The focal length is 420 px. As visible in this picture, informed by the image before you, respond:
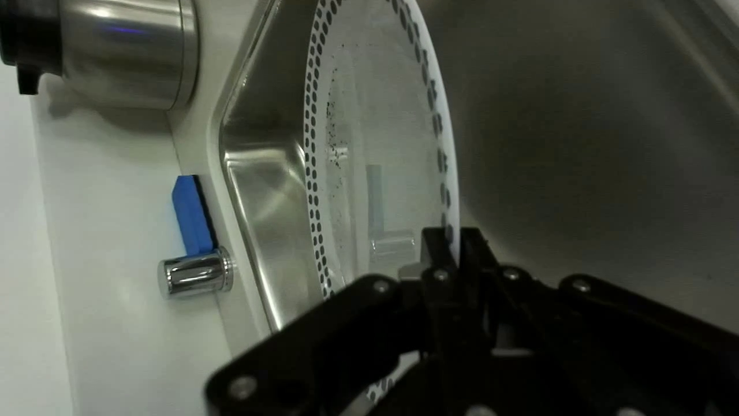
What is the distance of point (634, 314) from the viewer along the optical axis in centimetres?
10.7

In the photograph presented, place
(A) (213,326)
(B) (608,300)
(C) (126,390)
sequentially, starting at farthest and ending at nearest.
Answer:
(A) (213,326)
(C) (126,390)
(B) (608,300)

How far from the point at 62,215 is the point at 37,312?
10.5 cm

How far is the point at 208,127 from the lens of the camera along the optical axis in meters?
0.495

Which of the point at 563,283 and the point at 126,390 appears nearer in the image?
the point at 563,283

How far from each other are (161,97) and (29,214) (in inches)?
7.40

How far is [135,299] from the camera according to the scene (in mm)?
463

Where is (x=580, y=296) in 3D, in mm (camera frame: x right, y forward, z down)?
(56, 115, 24)

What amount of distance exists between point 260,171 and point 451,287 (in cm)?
43.1

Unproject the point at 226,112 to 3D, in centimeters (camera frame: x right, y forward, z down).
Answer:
(-16.9, 48.5, -11.1)

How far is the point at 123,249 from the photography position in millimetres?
481

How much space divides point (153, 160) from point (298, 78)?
23.0 cm

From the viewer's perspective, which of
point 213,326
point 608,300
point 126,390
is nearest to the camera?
point 608,300

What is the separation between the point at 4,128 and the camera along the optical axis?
0.484 m

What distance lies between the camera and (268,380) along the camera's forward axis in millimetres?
86

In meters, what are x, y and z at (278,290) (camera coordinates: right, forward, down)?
(-0.102, 0.455, 0.086)

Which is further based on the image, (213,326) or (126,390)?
(213,326)

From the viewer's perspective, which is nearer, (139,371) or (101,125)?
(139,371)

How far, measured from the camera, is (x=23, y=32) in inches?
15.26

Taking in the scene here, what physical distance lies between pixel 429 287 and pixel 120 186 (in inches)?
20.03

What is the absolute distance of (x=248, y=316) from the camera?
445 millimetres

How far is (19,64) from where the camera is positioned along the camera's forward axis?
0.408 metres

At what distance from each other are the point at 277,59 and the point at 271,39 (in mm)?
29
